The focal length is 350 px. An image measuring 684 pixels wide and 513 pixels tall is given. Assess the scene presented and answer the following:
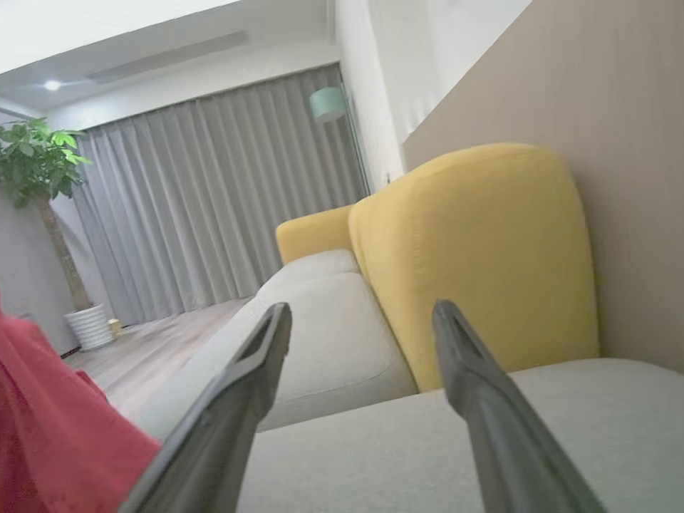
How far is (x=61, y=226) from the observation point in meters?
3.366

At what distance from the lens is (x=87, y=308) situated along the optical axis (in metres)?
3.211

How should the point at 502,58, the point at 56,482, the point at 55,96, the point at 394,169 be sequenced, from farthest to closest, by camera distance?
1. the point at 55,96
2. the point at 394,169
3. the point at 502,58
4. the point at 56,482

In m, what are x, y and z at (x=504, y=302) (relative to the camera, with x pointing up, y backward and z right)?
(-0.071, -0.526, 0.250)

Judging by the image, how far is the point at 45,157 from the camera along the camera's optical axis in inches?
115.20

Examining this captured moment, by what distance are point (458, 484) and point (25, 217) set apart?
394.6 cm

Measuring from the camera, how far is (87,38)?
2.802 metres

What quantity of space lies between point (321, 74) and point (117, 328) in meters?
3.215

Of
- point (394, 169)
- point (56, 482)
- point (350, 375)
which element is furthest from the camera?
point (394, 169)

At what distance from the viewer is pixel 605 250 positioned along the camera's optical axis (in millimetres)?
528

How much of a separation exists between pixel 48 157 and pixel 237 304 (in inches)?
76.76

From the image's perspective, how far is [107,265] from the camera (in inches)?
149.12

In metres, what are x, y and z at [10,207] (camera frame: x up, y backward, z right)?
(0.399, -2.923, -2.706)

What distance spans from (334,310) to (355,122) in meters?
2.812

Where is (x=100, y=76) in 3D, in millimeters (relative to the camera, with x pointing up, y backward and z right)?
(1630, -3336, -2192)

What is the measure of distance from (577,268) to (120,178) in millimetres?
4201

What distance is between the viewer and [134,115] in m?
3.650

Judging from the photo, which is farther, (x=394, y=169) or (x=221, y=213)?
(x=221, y=213)

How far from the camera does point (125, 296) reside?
382.2 cm

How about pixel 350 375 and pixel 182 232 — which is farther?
pixel 182 232

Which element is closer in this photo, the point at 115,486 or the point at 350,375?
the point at 115,486

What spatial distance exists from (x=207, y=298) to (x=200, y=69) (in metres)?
2.290

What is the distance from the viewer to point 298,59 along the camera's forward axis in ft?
11.874
